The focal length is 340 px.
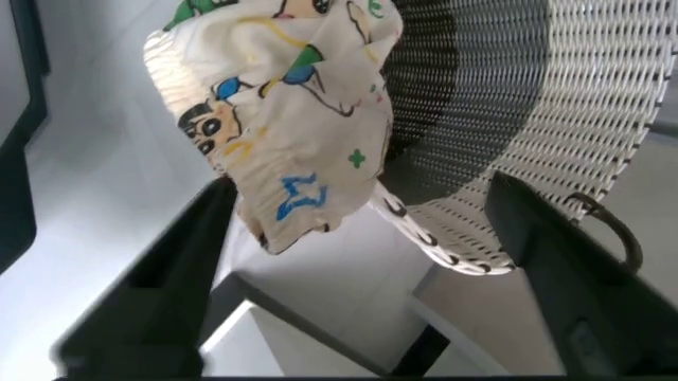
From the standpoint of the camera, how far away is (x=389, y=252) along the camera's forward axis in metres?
0.936

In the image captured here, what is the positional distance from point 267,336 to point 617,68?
0.650 m

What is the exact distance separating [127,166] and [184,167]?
0.274ft

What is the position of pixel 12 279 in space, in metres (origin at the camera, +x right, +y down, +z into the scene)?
(-0.486, 0.132, 0.500)

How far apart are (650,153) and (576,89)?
695 mm

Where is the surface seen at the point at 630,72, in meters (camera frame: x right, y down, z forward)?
(0.383, -0.156, 0.444)

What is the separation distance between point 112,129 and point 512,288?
0.998 meters

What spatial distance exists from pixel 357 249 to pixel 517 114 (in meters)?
0.483

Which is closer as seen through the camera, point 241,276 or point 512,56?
point 512,56

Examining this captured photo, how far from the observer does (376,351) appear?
3.532 ft

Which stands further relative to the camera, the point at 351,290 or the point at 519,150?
the point at 351,290

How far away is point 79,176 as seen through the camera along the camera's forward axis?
0.496m

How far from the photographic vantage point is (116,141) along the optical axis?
1.658ft

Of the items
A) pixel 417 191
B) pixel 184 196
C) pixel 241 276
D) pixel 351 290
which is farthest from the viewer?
pixel 351 290

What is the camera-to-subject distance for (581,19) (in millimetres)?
435

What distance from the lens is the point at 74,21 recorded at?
43.2 cm

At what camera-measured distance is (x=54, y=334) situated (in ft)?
1.842

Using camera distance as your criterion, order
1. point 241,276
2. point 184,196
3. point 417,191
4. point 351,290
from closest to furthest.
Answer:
point 417,191, point 184,196, point 241,276, point 351,290

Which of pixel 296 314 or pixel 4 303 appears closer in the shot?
pixel 4 303

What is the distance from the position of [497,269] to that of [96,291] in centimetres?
61.9

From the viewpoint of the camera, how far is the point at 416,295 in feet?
3.481

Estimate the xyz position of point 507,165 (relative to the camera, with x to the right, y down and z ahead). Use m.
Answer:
(0.234, -0.035, 0.472)

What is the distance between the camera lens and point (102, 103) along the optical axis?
47.9 cm
